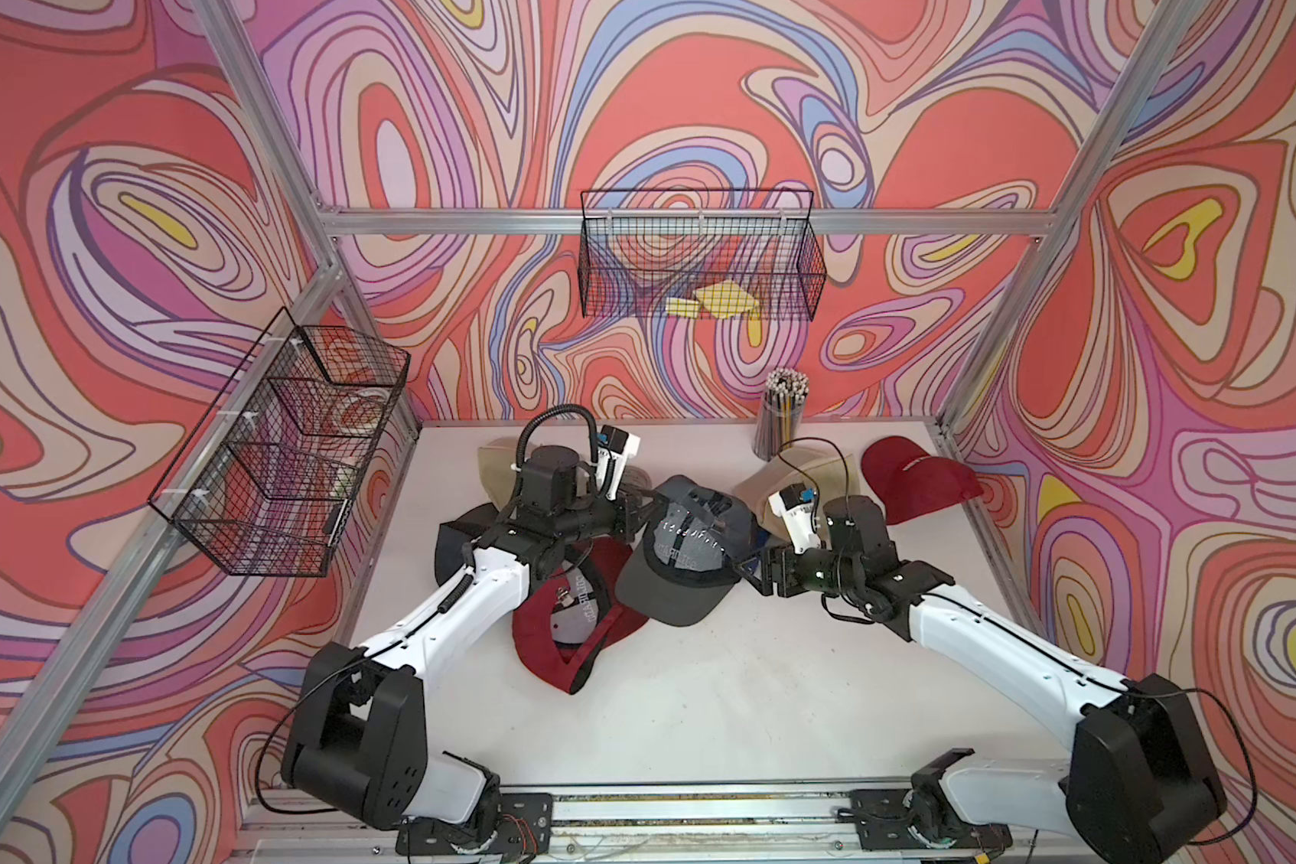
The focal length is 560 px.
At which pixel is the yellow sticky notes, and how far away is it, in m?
(722, 298), 0.923 m
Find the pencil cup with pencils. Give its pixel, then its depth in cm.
(782, 405), 104.6 cm
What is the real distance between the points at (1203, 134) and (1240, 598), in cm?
55.9
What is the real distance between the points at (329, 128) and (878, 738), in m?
1.204
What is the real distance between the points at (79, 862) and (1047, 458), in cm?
135.6
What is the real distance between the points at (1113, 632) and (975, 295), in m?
0.610
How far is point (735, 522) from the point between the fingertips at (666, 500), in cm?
11.0
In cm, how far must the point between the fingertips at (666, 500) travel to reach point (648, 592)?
17.7
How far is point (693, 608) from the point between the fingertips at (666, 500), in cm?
21.8
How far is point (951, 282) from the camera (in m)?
1.020
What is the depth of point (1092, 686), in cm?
45.6
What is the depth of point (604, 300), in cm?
105.2
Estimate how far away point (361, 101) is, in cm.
79.8
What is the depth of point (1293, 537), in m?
0.590
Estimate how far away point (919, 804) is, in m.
0.673
